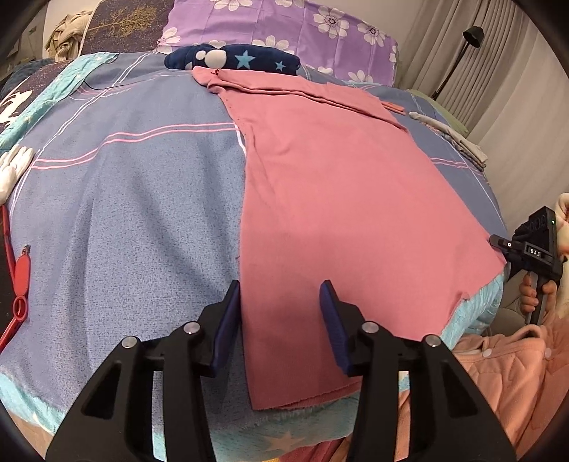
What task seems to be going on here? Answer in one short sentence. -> Someone seems to be laying out or folding a piece of clothing on a bed using hand-held grippers.
Between the spot at pixel [248, 364] and the pink garment seen at [338, 198], which is nearer the lens? Use a full sentence. -> Of the pink garment seen at [338, 198] and the spot at pixel [248, 364], nearest the camera position is the spot at pixel [248, 364].
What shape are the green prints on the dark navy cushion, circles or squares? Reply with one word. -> Stars
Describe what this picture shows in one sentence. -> A wide-angle view from above a black two-fingered gripper shows a plain pink cloth spread over a blue-grey cover, with patterned pillows behind it and a person holding another black gripper at the right.
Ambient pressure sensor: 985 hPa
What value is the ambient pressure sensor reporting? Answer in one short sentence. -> The ambient pressure sensor reads 985 hPa.
I'd like to know the distance between the pink garment seen at [338, 198] and the spot at pixel [365, 79]. Use a full sentence. -> The distance separating the pink garment seen at [338, 198] and the spot at pixel [365, 79] is roughly 1396 millimetres.
How far is the spot at pixel [235, 164] from where the picture was taken? Use a full sentence. -> The depth of the spot at pixel [235, 164] is 187 millimetres.
